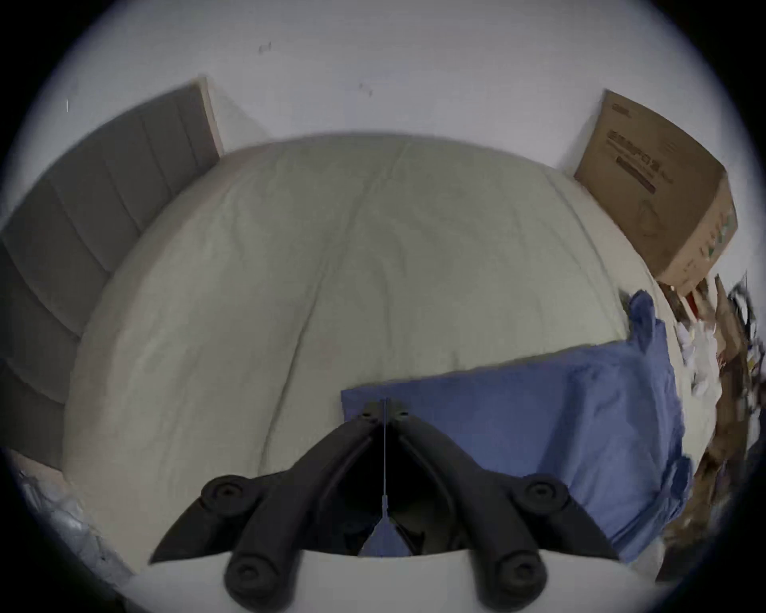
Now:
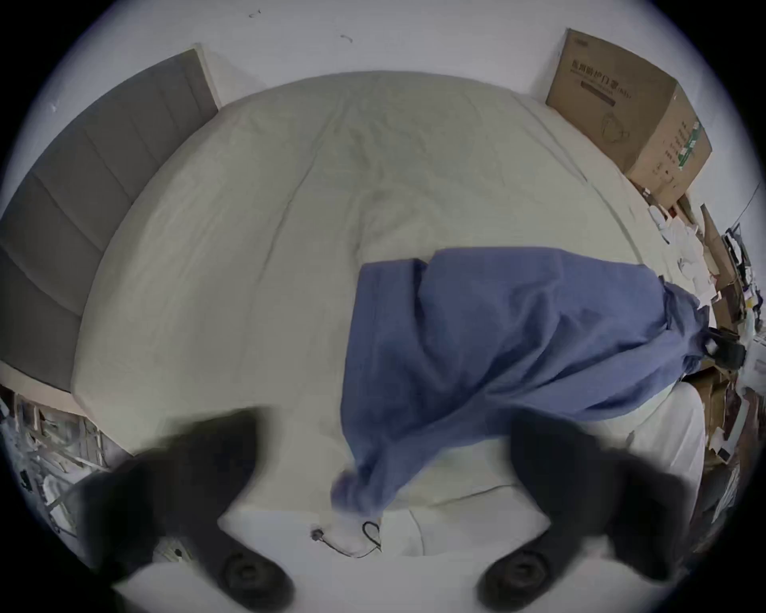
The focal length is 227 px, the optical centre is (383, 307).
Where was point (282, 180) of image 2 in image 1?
[249, 397]
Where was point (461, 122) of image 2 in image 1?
[505, 258]
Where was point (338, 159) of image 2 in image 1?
[327, 372]
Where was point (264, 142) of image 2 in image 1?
[233, 272]
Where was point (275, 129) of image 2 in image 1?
[252, 239]
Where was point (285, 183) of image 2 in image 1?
[253, 407]
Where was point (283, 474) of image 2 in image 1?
out of view
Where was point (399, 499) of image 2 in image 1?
out of view
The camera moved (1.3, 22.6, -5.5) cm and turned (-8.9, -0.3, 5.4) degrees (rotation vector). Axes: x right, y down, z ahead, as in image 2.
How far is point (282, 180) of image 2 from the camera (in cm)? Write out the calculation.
In image 1: (249, 397)
Lens distortion: too large to triangulate
Estimated depth ~ 24.1 cm
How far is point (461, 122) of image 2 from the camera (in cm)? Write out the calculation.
In image 1: (505, 258)
Lens distortion: too large to triangulate
Estimated depth ~ 32.1 cm
